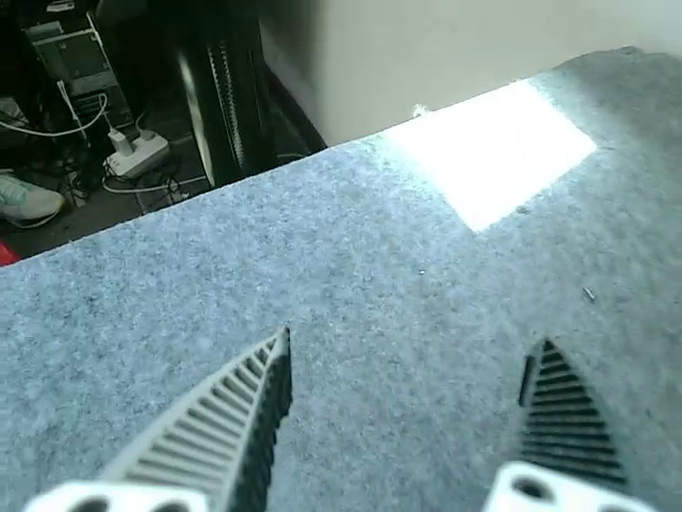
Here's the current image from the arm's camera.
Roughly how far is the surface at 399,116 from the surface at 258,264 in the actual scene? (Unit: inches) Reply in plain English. The actual distance between the surface at 399,116 and the surface at 258,264 is close to 26.2 inches.
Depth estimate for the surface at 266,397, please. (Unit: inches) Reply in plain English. The depth of the surface at 266,397 is 4.0 inches.
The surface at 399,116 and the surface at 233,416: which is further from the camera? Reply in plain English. Checking the surface at 399,116 against the surface at 233,416, the farther from the camera turns out to be the surface at 399,116.
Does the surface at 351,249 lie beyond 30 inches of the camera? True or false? false
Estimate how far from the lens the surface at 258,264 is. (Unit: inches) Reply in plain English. From where the picture was taken, the surface at 258,264 is about 13.3 inches away.
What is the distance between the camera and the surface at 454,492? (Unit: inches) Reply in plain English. The camera sees the surface at 454,492 at a depth of 9.5 inches.
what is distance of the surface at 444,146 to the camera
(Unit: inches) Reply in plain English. The depth of the surface at 444,146 is 15.6 inches.
